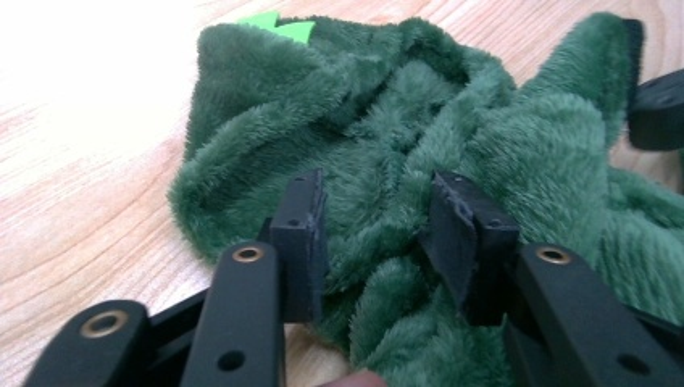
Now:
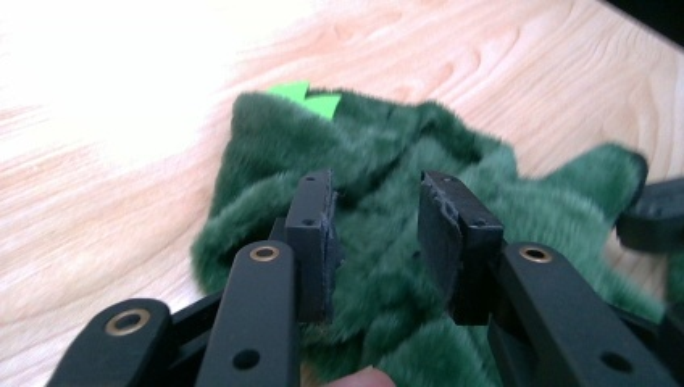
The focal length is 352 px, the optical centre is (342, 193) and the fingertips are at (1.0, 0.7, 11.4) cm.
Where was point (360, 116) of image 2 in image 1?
[338, 40]
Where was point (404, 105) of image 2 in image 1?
[384, 25]
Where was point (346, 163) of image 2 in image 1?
[326, 87]
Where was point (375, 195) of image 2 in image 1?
[361, 122]
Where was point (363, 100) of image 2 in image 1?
[340, 25]
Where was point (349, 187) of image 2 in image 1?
[332, 115]
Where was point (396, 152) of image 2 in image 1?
[380, 75]
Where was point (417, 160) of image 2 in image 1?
[405, 81]
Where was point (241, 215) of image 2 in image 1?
[218, 153]
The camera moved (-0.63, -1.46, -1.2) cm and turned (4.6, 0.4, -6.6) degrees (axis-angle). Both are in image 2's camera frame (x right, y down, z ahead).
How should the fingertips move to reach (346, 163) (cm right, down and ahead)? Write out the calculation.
Match in image 1: (326, 87)
Lens distortion: small
With the camera's turn undone = (326, 87) rotated by (-4.6, -0.4, 6.6) degrees = (334, 116)
Disparity in y = 116 − 163 = -47 px
Pixels from centre = 116 − 193 = -77 px
Depth = (focal length × move down − pixels from centre × move ahead) / disparity = (352 × (-1.46) − (-77) × (-1.2)) / (-47) = (-513.92 − 92.4) / (-47) = -606.32 / (-47) = 12.9 cm
Right of the camera = (x − centre x) × depth / focal length = (346 − 342) × 12.9 / 352 = 0.1 cm
Down from the camera = (y − centre y) × depth / focal length = (163 − 193) × 12.9 / 352 = -1.1 cm
From the fingertips = (right, down, depth) − fingertips = (0.1, -1.1, 12.9) − (1.0, 0.7, 11.4) = (-0.9, -1.8, 1.5) cm
Would the fingertips close on that exact spot? no
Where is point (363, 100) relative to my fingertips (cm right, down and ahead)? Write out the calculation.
Match in image 1: (340, 25)
Lens distortion: small
With the camera's turn undone = (340, 25) rotated by (-4.6, -0.4, 6.6) degrees = (355, 59)
Disparity in y = 59 − 100 = -41 px
Pixels from centre = 59 − 193 = -134 px
Depth = (focal length × move down − pixels from centre × move ahead) / disparity = (352 × (-1.46) − (-134) × (-1.2)) / (-41) = (-513.92 − 160.8) / (-41) = -674.72 / (-41) = 16.5 cm
Right of the camera = (x − centre x) × depth / focal length = (363 − 342) × 16.5 / 352 = 1.0 cm
Down from the camera = (y − centre y) × depth / focal length = (100 − 193) × 16.5 / 352 = -4.4 cm
From the fingertips = (right, down, depth) − fingertips = (1.0, -4.4, 16.5) − (1.0, 0.7, 11.4) = (0.0, -5.1, 5.1) cm
Would the fingertips close on that exact spot? no
